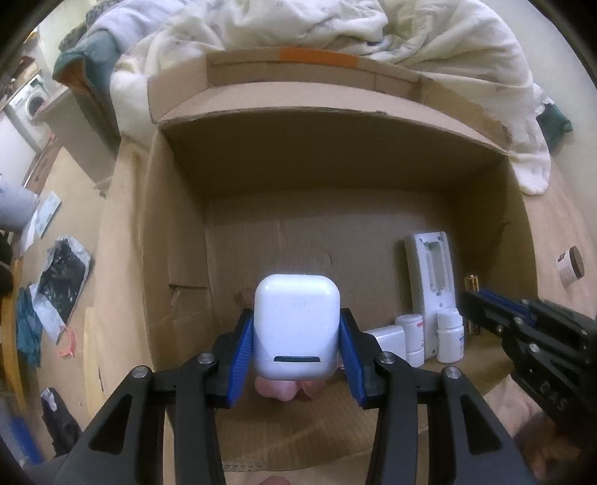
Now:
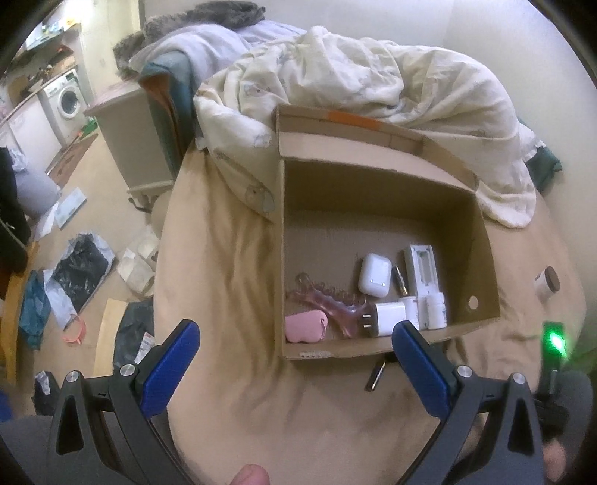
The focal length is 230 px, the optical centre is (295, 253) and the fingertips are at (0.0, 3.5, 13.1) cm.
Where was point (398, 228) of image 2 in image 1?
[394, 207]
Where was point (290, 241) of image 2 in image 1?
[221, 246]
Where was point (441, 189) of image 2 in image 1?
[454, 144]
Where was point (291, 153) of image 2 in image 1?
[179, 114]
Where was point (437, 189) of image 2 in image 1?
[449, 144]
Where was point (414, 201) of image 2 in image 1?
[416, 163]
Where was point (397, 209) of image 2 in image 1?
[392, 178]
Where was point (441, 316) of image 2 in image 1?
[457, 345]
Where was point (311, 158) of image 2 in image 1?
[208, 112]
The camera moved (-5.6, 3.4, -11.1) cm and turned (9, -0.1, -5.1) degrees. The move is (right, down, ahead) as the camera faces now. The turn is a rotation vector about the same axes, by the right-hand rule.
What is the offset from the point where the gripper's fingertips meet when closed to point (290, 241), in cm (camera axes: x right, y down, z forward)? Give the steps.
In image 1: (221, 246)
Lens distortion: small
With the camera's turn undone = (221, 246) rotated by (-9, 0.1, 5.1) degrees = (220, 276)
Disparity in x = 220 - 290 = -70 px
Pixels from centre = 220 - 295 = -75 px
Depth = (focal length × move right - pixels from centre × move ahead) / disparity = (230 × (-5.6) - (-75) × (-11.1)) / (-70) = (-1288 - 832.5) / (-70) = -2120.5 / (-70) = 30.3 cm
Right of the camera = (x - centre x) × depth / focal length = (290 - 295) × 30.3 / 230 = -0.7 cm
Down from the camera = (y - centre y) × depth / focal length = (241 - 253) × 30.3 / 230 = -1.6 cm
Offset = (right, down, depth) - fingertips = (-0.7, -1.6, 30.3) - (0.0, 3.5, 13.1) = (-0.7, -5.1, 17.2) cm
Between the fingers? no
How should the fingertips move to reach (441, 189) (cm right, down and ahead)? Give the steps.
In image 1: (454, 144)
Lens distortion: too large to triangulate
Depth ≈ 25.5 cm
Right of the camera ≈ 19.5 cm
Down from the camera ≈ -8.6 cm
Offset = (right, down, depth) - fingertips = (19.5, -8.6, 25.5) - (0.0, 3.5, 13.1) = (19.5, -12.1, 12.4) cm
Between the fingers? no
